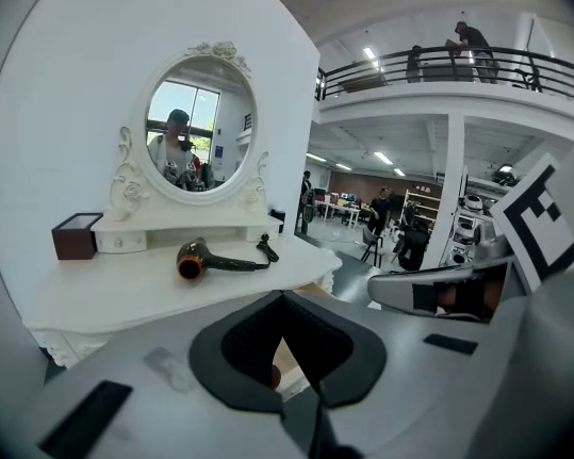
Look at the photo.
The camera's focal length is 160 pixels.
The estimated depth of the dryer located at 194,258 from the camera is 0.33 m.
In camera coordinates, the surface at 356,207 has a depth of 4.91 m.
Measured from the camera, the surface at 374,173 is 4.79 m away.
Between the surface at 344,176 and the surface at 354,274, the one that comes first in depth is the surface at 354,274.
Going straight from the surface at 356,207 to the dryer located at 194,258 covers 5.24 m.
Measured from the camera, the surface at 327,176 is 4.92 m away.
